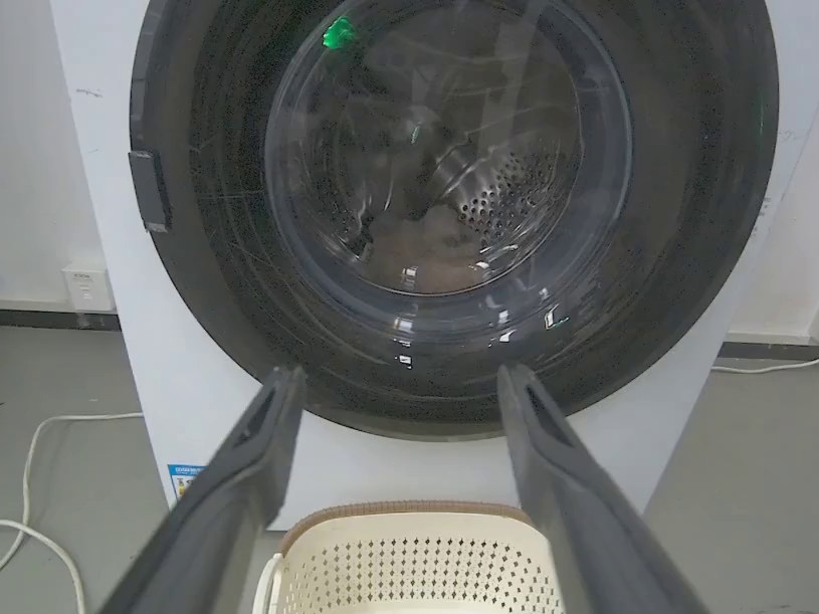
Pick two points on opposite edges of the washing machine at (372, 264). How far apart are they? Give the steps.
True span ≈ 60.4 cm
Edge pixels: (108, 264), (753, 264)
Span in pixels = 753 - 108 = 645 px
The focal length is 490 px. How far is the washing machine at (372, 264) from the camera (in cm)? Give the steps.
Distance from the camera = focal length · true span / span in pixels = 490 · 60.4 / 645 = 45.9 cm
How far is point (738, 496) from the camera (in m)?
0.786
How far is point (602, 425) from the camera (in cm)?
55.6
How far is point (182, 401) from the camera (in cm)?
53.2
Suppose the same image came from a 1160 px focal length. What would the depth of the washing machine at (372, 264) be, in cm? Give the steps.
Distance from the camera = focal length · true span / span in pixels = 1160 · 60.4 / 645 = 108.6 cm
